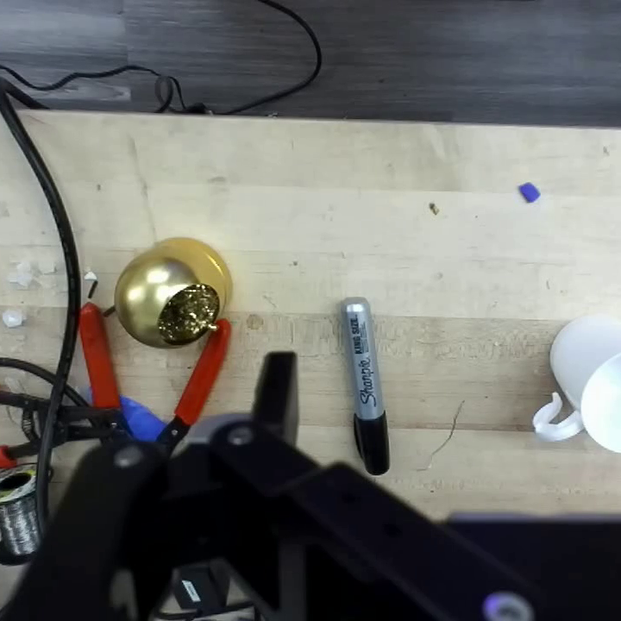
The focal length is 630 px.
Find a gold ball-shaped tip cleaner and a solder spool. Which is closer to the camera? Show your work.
Gold ball-shaped tip cleaner: at (162, 289), depth ≈ 39.1 cm
Solder spool: at (15, 509), depth ≈ 45.5 cm
Comparison: 39.1 < 45.5
Closer: gold ball-shaped tip cleaner
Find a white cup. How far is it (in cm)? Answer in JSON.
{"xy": [593, 354], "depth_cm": 40.3}
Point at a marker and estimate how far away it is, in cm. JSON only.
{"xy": [365, 372], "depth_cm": 45.6}
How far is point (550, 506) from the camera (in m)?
0.517
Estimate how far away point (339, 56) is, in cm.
120.1
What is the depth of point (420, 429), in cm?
49.4
